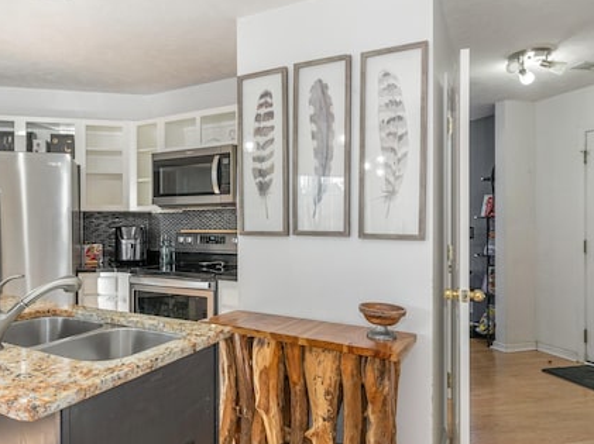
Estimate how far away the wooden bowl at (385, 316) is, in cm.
196.1
